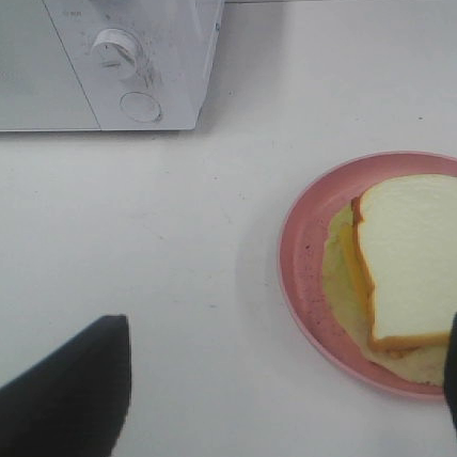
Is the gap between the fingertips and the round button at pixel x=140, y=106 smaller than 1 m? Yes
